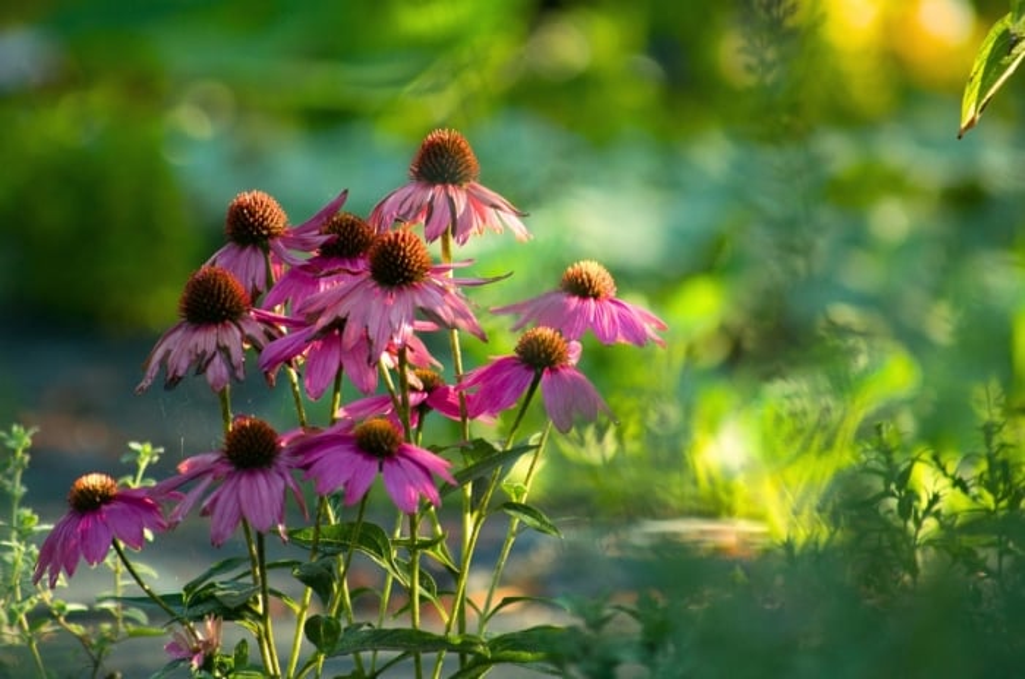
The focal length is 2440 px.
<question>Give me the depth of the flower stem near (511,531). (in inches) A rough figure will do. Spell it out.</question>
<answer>Forty-four inches</answer>
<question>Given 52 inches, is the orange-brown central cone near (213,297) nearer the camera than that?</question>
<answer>Yes</answer>
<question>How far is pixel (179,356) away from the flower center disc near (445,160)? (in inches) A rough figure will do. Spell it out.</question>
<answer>Six inches</answer>
